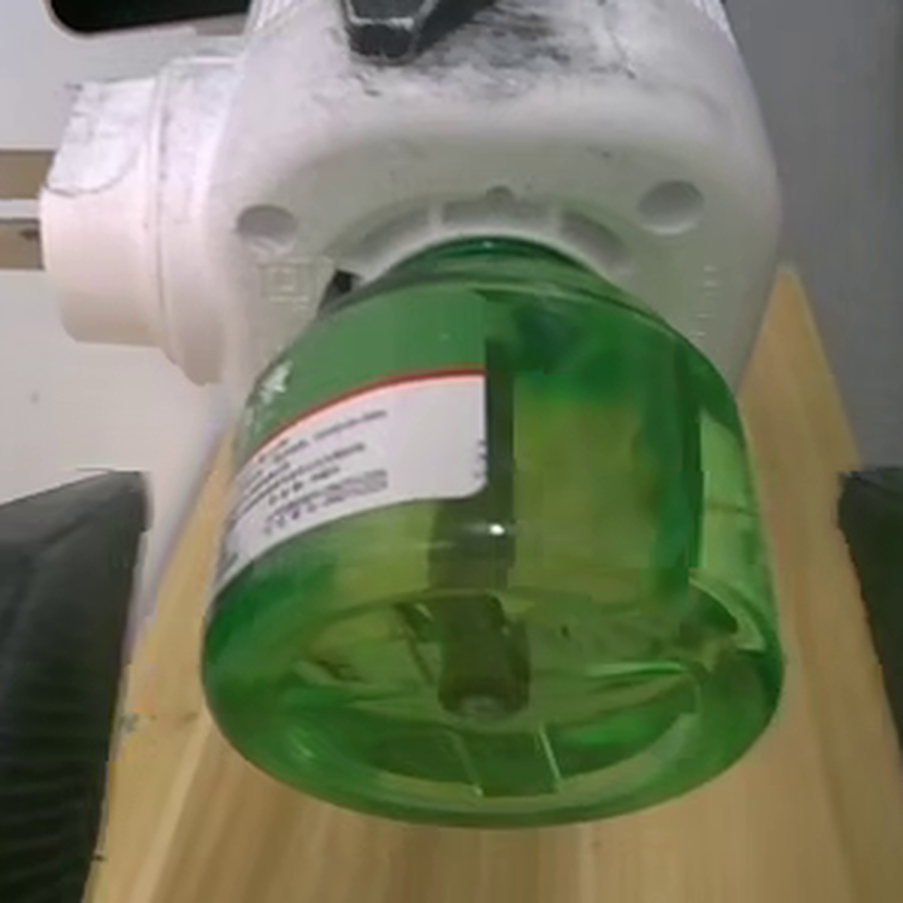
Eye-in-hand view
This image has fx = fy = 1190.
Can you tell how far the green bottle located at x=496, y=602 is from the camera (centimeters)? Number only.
8.1
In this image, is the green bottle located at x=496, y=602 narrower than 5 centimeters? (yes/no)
Yes
